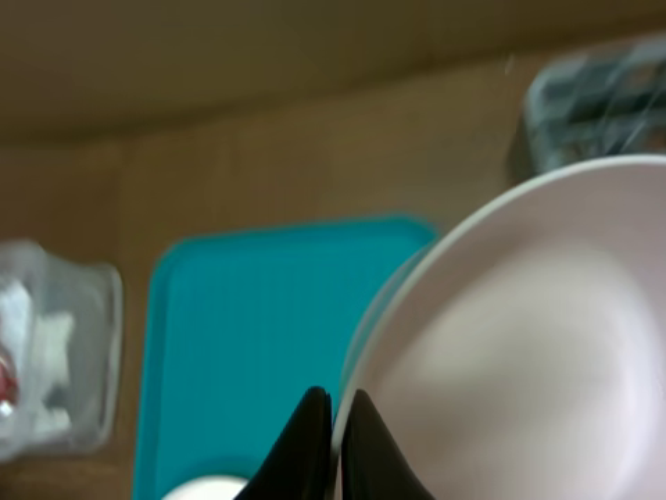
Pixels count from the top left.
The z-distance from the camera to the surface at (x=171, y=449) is 426 millimeters.
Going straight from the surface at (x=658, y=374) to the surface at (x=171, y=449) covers 415 millimeters.
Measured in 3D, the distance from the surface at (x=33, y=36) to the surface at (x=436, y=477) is 496 millimeters.
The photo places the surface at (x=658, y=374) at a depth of 130 millimeters.
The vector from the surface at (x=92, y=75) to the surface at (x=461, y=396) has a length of 501 millimeters.
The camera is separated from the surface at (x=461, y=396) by 125 millimeters.
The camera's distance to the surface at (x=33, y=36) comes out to 414 millimeters.
